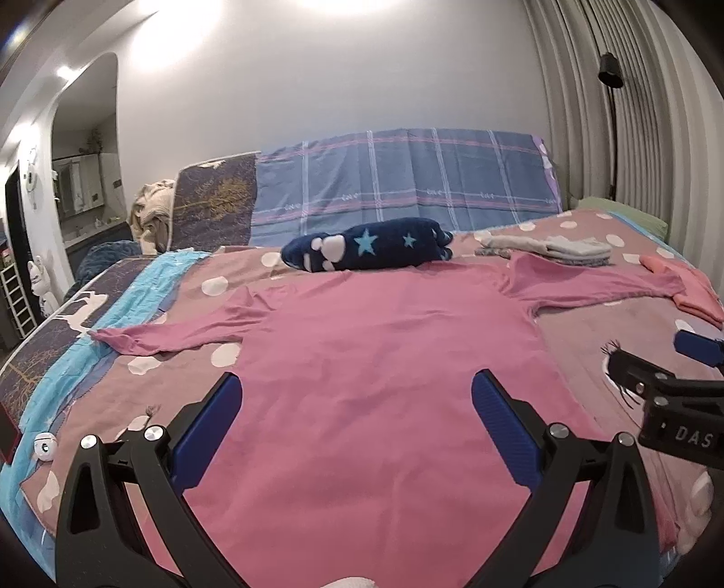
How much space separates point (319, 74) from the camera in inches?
43.49

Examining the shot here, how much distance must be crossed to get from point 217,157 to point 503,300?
1496 mm

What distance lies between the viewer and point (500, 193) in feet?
3.561

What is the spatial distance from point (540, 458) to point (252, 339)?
1.257ft

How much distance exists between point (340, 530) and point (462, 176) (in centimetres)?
126.7

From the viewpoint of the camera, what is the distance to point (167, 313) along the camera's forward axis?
53.8cm

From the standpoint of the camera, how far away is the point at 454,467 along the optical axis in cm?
17.5

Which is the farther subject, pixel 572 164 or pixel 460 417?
pixel 572 164

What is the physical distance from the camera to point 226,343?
0.385 m

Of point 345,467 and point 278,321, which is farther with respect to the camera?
point 278,321

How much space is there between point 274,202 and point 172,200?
1.862ft

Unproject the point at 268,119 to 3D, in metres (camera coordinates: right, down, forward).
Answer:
(-0.466, -0.903, 1.183)

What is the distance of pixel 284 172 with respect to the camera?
115.8 cm

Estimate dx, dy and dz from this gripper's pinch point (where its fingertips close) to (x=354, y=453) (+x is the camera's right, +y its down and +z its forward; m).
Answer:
(-0.003, 0.095, 0.070)

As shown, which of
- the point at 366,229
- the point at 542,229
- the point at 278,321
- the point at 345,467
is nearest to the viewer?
the point at 345,467

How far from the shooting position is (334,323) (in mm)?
393

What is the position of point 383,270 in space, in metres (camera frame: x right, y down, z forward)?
(0.049, -0.048, 0.560)

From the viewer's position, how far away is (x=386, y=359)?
305 millimetres

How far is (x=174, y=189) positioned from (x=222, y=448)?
1.394 metres

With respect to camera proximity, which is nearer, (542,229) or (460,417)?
(460,417)

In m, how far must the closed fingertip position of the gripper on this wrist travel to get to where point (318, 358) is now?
0.203

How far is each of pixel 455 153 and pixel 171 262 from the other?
1221mm

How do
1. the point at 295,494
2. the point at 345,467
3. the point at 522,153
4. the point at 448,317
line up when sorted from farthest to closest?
1. the point at 522,153
2. the point at 448,317
3. the point at 345,467
4. the point at 295,494

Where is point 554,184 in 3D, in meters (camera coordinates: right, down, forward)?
(0.986, -0.550, 1.069)

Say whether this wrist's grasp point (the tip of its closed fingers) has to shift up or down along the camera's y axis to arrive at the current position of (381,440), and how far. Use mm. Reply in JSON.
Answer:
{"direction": "down", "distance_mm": 88}

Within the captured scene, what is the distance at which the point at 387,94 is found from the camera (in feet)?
3.788

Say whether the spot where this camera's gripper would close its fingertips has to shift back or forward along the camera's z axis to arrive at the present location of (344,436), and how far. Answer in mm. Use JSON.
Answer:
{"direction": "forward", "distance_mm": 88}
